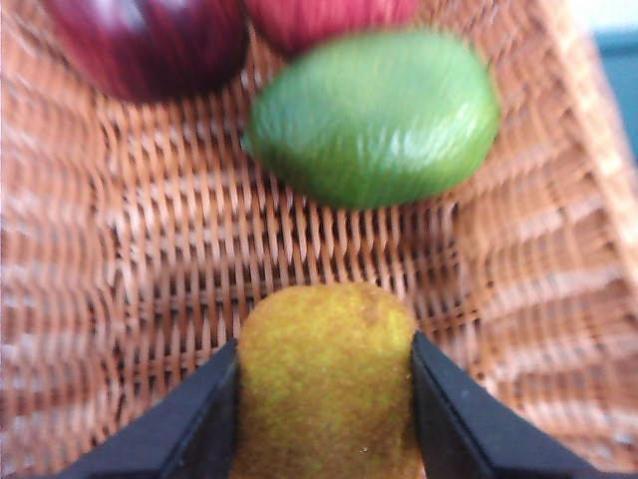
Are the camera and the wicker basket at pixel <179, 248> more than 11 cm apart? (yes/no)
Yes
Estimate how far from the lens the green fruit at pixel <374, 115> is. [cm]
Around 13.4 cm
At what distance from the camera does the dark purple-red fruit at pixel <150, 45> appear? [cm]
Around 14.0 cm
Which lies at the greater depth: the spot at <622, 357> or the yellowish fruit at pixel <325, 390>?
The spot at <622, 357>
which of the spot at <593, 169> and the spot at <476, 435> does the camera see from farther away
The spot at <593, 169>
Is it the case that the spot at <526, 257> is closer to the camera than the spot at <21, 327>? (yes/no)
No
